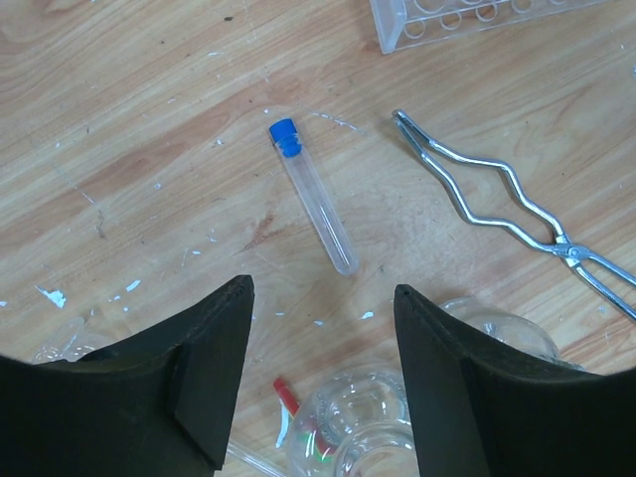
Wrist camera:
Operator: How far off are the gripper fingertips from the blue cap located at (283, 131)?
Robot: 87 mm
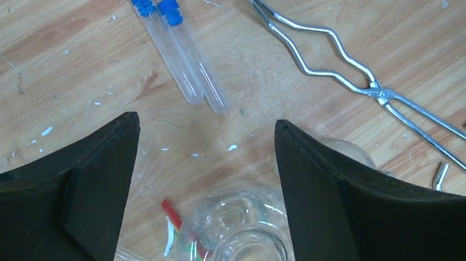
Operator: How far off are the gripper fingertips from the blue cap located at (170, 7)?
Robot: 95 mm
